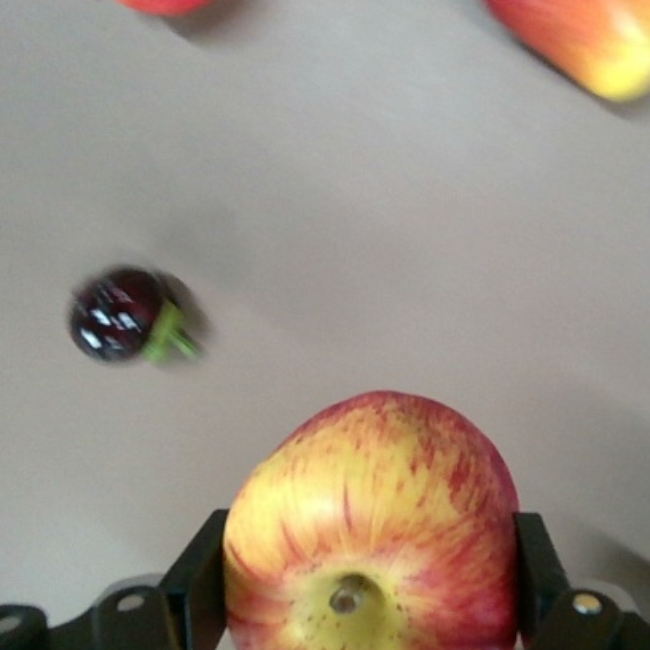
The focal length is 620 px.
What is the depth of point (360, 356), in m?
0.376
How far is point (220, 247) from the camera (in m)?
0.387
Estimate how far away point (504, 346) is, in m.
0.353
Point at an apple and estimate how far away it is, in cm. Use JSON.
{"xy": [368, 540], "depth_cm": 12.1}
